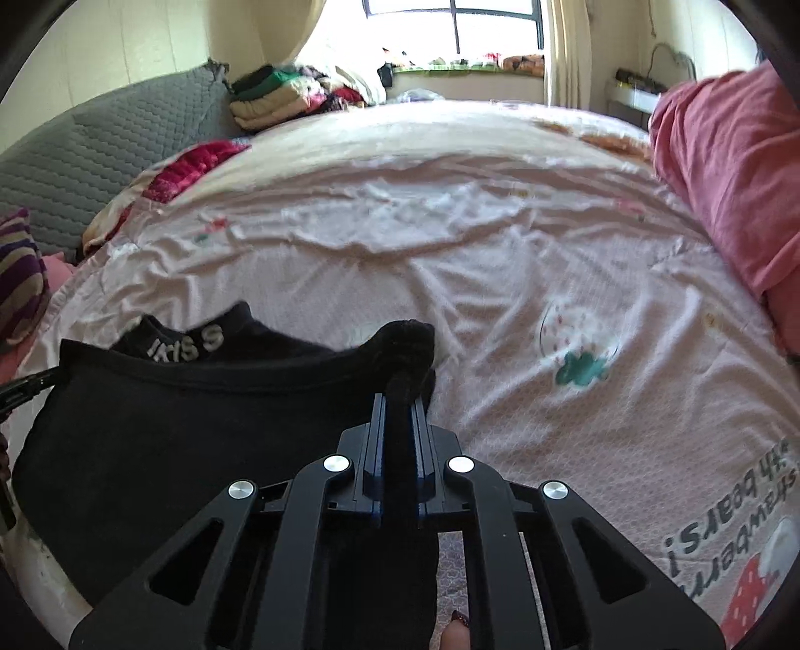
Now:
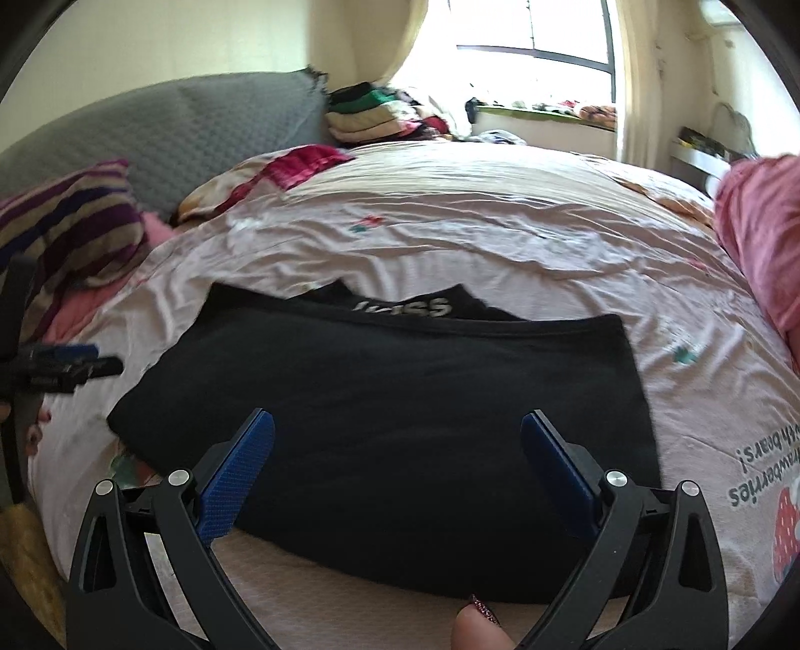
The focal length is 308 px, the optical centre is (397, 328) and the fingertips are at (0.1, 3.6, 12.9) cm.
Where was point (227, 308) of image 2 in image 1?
[68, 366]
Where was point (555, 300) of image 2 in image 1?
[371, 296]
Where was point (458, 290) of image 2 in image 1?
[240, 310]
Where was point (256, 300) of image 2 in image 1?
[83, 353]
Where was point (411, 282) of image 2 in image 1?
[215, 301]
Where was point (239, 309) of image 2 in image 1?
[75, 365]
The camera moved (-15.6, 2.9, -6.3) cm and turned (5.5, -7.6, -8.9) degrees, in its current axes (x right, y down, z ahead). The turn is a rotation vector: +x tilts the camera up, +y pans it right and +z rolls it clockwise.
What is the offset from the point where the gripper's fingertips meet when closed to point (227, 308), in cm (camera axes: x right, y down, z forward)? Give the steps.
Match in image 1: (68, 366)
Lens distortion: too large to triangulate
Depth ~ 29.3 cm
Right of the camera ~ -18.1 cm
Down from the camera ~ -2.1 cm
From the fingertips = (right, down, depth) - fingertips = (-18.1, -2.1, 29.3) - (0.1, 3.6, 12.9) = (-18.2, -5.7, 16.4) cm
Between the fingers? no
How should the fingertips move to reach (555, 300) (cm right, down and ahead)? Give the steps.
Match in image 1: (371, 296)
Lens distortion: too large to triangulate
Depth ~ 29.8 cm
Right of the camera ~ 16.9 cm
Down from the camera ~ -3.0 cm
From the fingertips = (right, down, depth) - fingertips = (16.9, -3.0, 29.8) - (0.1, 3.6, 12.9) = (16.8, -6.6, 16.9) cm
Between the fingers? no
